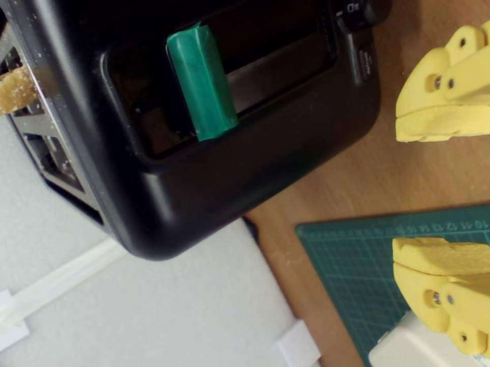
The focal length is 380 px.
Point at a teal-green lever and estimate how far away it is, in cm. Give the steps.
Pixel: (203, 81)
Endpoints: (180, 89), (224, 74)
Size in the image = √((224 − 180)² + (89 − 74)²) = 46 px
Real size ≈ 2.6 cm
Distance from the camera = focal length × real size ÷ size in the image = 380 × 2.6 ÷ 46 = 21.5 cm
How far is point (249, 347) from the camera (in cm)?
66.4
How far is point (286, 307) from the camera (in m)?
0.701
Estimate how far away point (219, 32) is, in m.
0.239
